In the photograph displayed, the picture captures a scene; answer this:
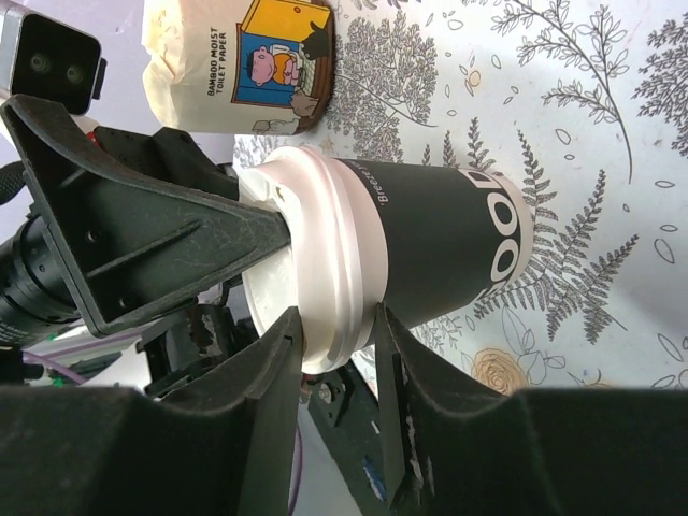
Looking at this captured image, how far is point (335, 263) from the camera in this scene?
0.437 ft

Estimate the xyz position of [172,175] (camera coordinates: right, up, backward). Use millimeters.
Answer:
(-98, 49, -239)

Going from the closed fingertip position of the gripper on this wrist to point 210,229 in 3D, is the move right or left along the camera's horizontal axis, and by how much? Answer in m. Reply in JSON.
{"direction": "left", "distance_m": 0.051}

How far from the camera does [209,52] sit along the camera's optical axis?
26.8cm

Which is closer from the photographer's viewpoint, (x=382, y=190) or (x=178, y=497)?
(x=178, y=497)

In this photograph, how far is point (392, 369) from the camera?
0.301 ft

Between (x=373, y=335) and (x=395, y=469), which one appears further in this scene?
(x=373, y=335)

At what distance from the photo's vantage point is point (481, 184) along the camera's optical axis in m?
0.186

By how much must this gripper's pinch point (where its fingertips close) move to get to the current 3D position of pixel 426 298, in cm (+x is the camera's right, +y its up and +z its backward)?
(3.2, 0.6, -1.0)

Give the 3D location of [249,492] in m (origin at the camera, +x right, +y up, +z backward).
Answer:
(-0.015, -0.036, -0.066)

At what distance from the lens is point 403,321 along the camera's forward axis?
6.23 inches

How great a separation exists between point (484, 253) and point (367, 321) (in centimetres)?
6.3

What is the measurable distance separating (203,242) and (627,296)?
0.166m

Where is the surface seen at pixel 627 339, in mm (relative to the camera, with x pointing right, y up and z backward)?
(112, -30, -165)

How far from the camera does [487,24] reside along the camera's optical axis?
0.653ft

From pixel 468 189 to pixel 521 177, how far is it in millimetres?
38

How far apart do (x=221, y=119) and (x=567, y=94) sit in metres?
0.231

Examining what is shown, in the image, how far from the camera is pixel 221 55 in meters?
0.272

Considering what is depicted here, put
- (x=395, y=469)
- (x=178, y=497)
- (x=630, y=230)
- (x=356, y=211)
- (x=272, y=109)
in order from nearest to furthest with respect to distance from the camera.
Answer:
(x=178, y=497), (x=395, y=469), (x=356, y=211), (x=630, y=230), (x=272, y=109)

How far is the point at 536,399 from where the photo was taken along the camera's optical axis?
33 mm

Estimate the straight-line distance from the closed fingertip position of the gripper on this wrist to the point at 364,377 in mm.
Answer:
218

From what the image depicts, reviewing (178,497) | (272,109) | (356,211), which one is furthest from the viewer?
(272,109)

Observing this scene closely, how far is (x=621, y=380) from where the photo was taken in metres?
0.169

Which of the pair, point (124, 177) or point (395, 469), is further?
point (124, 177)

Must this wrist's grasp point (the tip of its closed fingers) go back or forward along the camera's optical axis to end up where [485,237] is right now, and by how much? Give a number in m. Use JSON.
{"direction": "forward", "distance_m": 0.023}

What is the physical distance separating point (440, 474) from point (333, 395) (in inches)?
14.07

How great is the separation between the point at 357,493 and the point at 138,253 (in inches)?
13.14
